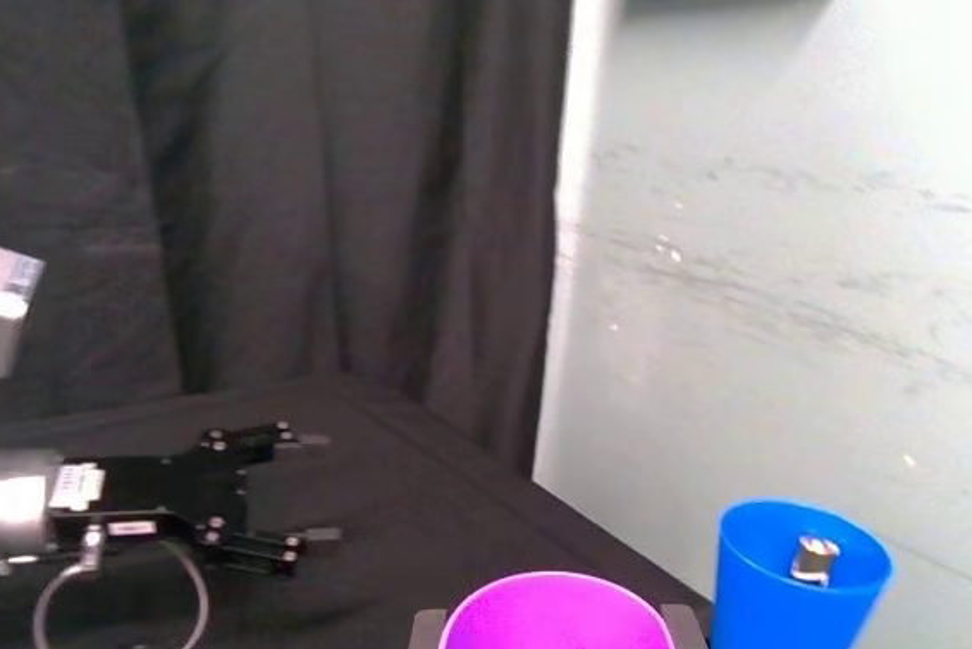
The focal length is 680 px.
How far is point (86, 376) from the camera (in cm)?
74.6
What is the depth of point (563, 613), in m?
0.16
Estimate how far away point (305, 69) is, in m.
0.73
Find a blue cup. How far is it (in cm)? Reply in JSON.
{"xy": [781, 627], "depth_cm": 24.5}
